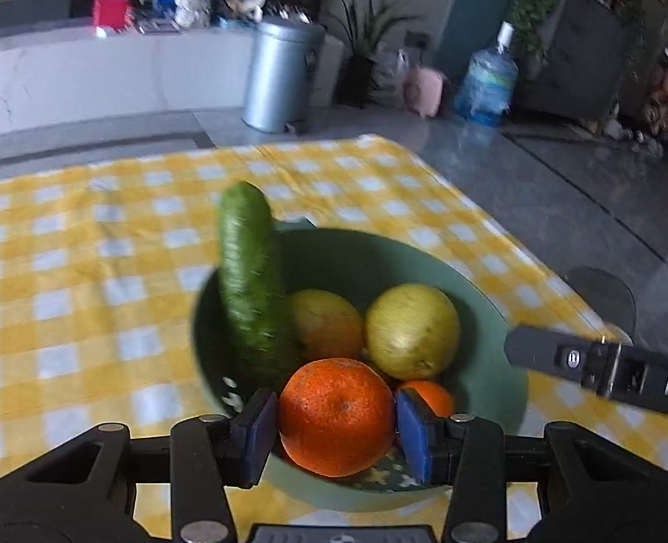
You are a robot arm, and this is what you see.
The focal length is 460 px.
Give me the depth of pixel column 362, row 509. Measure in cm. No need to be exact.

20 cm.

Give me the depth of pixel column 571, row 188. Measure in cm. No need to be exact.

197 cm.

Give me the depth of pixel column 296, row 308. Measure in cm. No need to be exact.

28 cm.

Give me the depth of pixel column 510, row 519. Measure in cm. No need to be exact.

25 cm.

